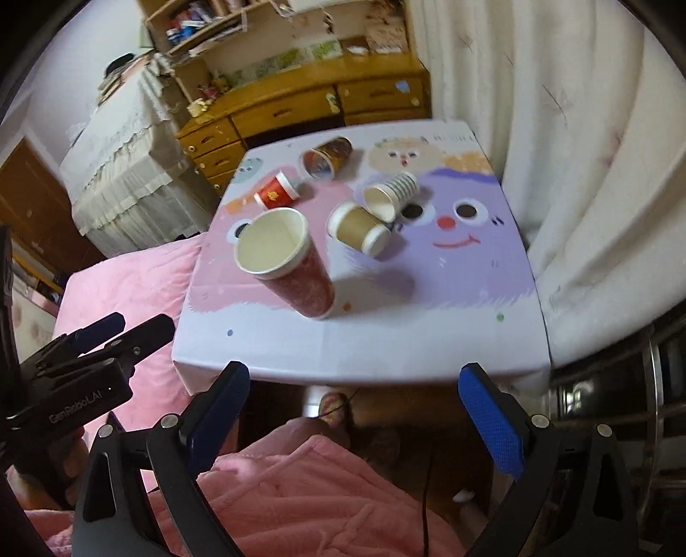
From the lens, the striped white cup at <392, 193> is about 446 mm away.
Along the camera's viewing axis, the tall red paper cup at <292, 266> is 295 mm out.
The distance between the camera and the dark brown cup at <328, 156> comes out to 531 mm.
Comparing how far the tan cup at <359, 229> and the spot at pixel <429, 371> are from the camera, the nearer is the spot at pixel <429, 371>.
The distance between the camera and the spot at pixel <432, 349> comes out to 380 mm.
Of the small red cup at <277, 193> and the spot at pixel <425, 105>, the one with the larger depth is the spot at pixel <425, 105>.
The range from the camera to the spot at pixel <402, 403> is 1022 mm.
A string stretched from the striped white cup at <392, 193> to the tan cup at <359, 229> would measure 95 mm.
